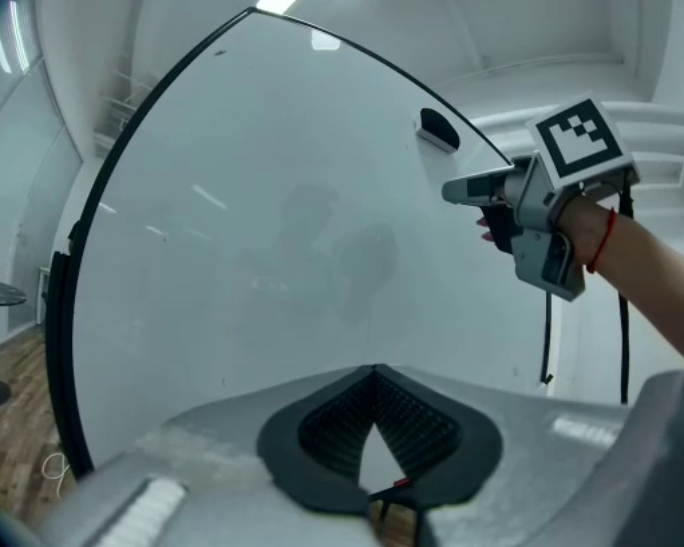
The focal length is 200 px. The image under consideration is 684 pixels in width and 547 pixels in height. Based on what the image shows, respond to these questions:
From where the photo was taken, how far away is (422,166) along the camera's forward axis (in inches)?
13.21

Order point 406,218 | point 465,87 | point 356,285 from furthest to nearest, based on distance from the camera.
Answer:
point 465,87 > point 406,218 > point 356,285

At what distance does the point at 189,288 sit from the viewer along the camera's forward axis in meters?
0.188

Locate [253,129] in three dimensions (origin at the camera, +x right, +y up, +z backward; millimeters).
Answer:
(-121, 186, -220)

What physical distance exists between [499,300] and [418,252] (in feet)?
0.986

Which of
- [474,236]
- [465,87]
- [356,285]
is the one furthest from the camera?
[465,87]

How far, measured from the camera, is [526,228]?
132 millimetres

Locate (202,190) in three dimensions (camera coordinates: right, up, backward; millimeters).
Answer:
(-159, 90, -197)

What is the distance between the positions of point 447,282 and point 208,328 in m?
0.361

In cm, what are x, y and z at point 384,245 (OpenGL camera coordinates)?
(6.2, 4.1, -28.5)

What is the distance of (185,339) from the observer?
183 millimetres

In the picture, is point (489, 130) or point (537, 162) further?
point (489, 130)

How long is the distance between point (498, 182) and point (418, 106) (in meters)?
0.359

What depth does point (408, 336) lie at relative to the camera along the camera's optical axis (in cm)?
29.1

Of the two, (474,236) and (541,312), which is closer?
(474,236)

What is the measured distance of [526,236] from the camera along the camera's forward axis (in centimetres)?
13.8

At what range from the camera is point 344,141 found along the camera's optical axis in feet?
0.892

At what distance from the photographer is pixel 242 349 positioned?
0.674ft

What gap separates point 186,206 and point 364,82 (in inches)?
15.33

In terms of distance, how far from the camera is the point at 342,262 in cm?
25.7

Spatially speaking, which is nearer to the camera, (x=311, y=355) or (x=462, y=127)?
(x=311, y=355)

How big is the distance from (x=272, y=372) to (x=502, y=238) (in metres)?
0.312

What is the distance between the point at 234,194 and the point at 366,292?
20.2 cm
